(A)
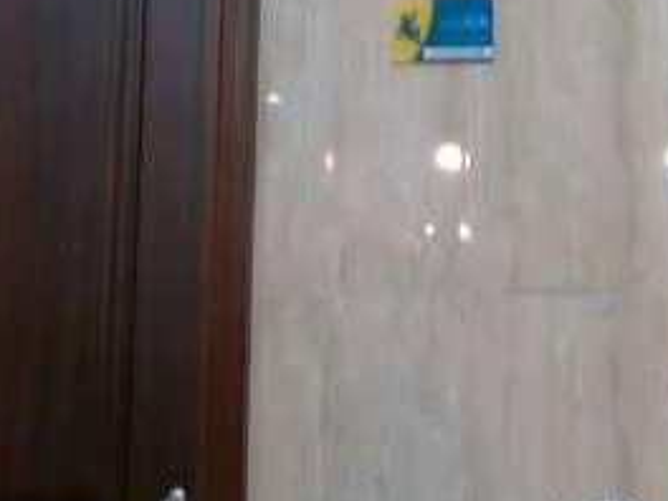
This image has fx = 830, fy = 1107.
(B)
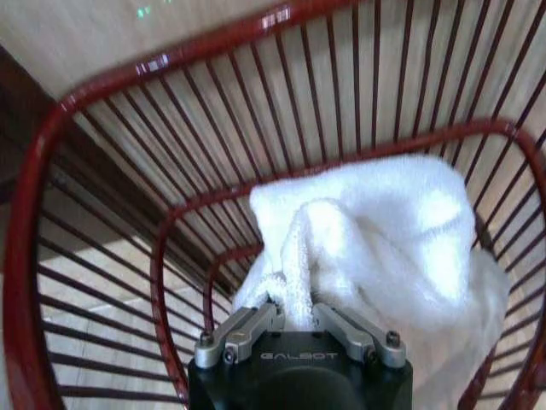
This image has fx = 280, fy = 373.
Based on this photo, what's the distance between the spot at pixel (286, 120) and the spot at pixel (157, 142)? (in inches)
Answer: 5.4 in
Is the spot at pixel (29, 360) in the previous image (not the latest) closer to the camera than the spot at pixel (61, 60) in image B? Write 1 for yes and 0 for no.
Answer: 0
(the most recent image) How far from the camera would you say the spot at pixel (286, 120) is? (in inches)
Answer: 11.4 in
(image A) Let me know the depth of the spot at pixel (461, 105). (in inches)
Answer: 39.0 in
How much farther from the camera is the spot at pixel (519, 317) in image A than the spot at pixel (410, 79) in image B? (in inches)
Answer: 26.0 in
